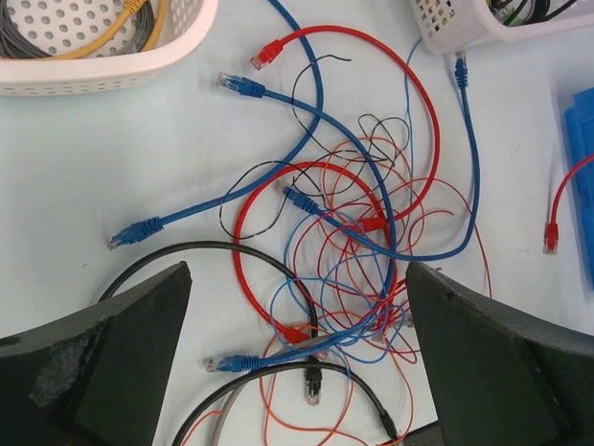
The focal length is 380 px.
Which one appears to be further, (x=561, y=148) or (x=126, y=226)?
(x=561, y=148)

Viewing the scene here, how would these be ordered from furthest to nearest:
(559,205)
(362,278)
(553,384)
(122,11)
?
(559,205) → (362,278) → (122,11) → (553,384)

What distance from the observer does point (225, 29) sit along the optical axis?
0.350 metres

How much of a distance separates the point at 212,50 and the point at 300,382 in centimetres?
31.5

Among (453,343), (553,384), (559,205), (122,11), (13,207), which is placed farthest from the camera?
(559,205)

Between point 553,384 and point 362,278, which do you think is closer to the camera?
point 553,384

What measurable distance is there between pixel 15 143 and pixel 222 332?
0.213m

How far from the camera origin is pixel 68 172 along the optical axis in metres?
0.285

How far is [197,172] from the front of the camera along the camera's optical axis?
1.067 ft

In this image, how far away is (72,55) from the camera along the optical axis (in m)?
0.286

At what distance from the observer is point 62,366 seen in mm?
71

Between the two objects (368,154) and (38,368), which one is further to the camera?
(368,154)

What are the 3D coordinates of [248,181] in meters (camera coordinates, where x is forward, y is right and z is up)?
(0.343, -0.044, 0.037)

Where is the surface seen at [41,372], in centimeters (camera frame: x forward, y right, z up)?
(6.5, -4.5, -2.6)

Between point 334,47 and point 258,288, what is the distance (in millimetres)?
264

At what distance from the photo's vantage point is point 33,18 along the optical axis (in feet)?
0.928

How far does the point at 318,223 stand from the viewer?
0.367 metres

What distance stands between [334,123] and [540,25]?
0.758ft

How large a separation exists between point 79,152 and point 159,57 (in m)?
0.109

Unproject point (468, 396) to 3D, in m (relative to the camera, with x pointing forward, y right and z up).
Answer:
(0.094, 0.044, -0.045)

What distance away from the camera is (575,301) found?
52.2cm

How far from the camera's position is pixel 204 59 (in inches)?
13.32

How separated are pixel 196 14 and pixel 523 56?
490mm
